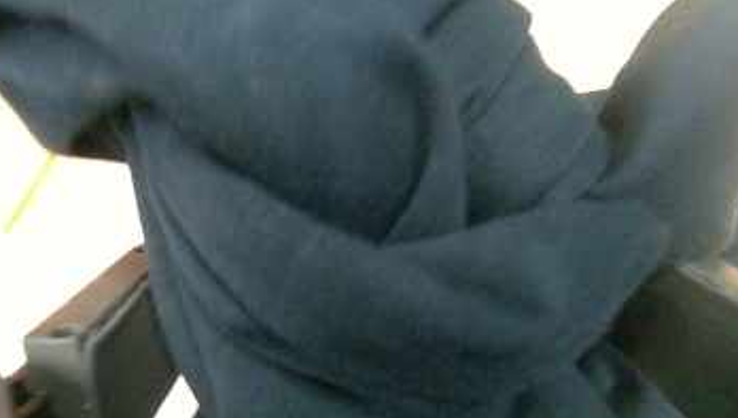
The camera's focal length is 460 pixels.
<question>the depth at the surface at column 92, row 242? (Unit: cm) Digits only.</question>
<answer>13.5</answer>
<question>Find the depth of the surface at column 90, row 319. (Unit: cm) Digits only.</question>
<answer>6.0</answer>
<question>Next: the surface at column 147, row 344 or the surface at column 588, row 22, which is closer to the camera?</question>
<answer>surface at column 147, row 344</answer>
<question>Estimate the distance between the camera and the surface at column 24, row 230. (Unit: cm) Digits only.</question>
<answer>13.3</answer>
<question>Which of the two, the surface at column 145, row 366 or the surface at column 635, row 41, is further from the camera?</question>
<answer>surface at column 635, row 41</answer>
